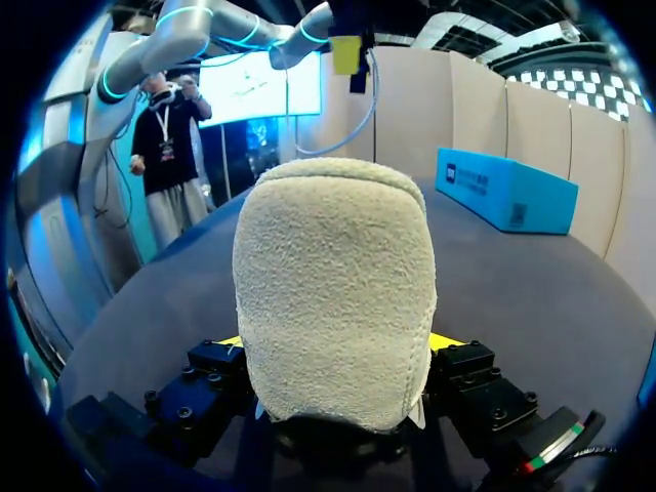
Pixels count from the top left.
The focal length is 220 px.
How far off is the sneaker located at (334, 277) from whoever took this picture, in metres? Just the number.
0.05
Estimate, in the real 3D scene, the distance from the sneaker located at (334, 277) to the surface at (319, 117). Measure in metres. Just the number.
2.01
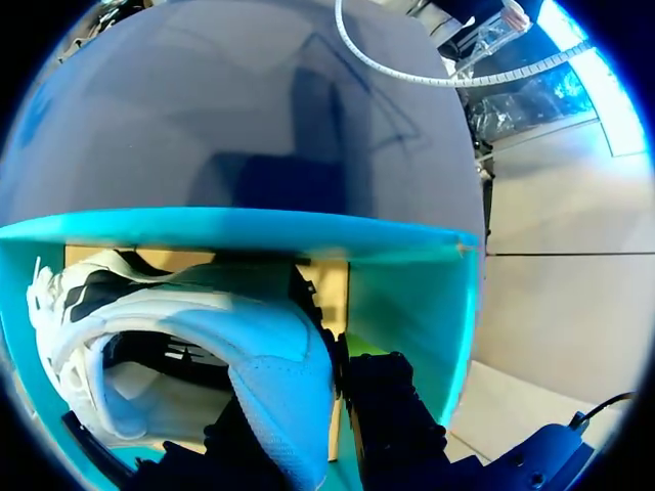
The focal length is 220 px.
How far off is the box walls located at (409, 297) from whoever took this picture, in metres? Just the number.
0.11
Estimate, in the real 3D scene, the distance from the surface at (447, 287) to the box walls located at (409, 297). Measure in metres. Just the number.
0.03
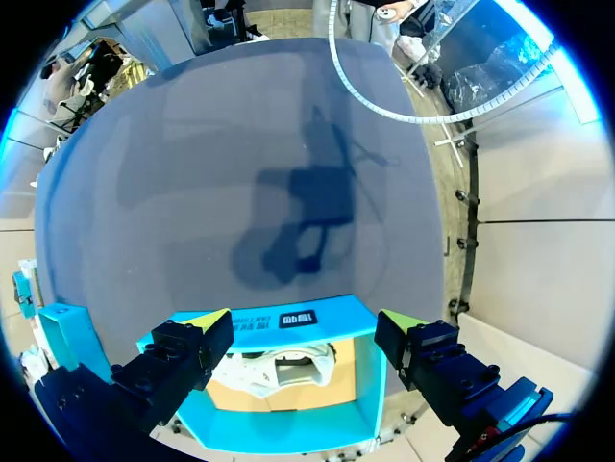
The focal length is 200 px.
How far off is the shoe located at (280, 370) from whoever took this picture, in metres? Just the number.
0.30
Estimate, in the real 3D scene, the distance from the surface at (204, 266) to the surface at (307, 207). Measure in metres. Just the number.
0.22
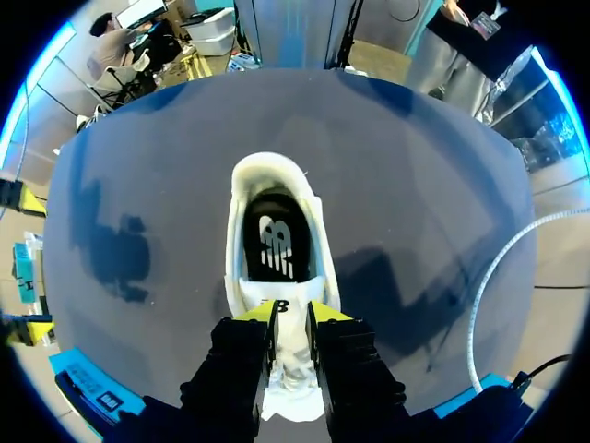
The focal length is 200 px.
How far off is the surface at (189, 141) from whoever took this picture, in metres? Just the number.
0.24
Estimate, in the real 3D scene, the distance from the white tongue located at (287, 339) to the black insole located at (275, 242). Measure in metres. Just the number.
0.09
